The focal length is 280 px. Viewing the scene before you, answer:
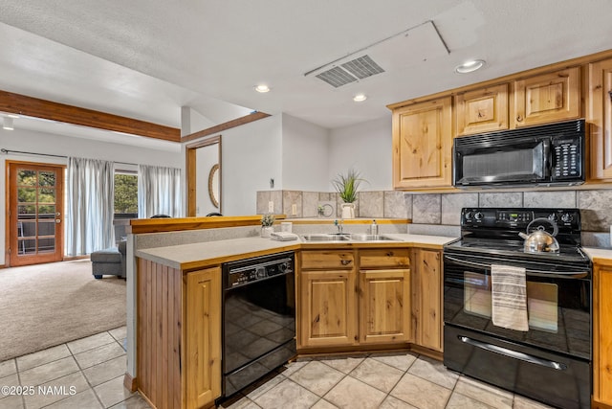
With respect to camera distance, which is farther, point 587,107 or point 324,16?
point 587,107

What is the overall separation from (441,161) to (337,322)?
158 centimetres

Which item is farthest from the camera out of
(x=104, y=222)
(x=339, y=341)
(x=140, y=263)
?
(x=104, y=222)

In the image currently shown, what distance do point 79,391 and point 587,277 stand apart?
10.3ft

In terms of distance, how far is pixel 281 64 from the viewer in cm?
201

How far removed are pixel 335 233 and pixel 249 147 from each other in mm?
1494

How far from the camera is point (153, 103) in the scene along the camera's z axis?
425cm

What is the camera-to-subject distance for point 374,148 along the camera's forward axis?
3.27 metres

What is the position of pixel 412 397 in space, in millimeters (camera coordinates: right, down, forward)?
(654, 1185, 1737)

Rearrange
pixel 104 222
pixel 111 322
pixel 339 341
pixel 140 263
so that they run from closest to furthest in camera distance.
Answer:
pixel 140 263 → pixel 339 341 → pixel 111 322 → pixel 104 222

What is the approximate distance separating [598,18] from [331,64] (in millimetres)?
1441

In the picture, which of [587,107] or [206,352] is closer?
[206,352]

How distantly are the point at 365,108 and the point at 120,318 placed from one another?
3.33m

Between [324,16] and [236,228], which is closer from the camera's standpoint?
[324,16]

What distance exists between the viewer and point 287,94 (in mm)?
2539

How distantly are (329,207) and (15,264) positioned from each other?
608 cm

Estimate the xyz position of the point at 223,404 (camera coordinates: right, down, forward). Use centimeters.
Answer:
(-49, 119, 169)

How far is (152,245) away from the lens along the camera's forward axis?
186 cm

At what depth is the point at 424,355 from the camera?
2217 mm

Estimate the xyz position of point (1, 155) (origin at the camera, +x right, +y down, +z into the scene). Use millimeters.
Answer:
(-5507, -882, 5121)

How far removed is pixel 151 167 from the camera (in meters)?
6.93

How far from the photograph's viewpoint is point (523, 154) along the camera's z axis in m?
2.03

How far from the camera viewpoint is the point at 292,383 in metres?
1.89
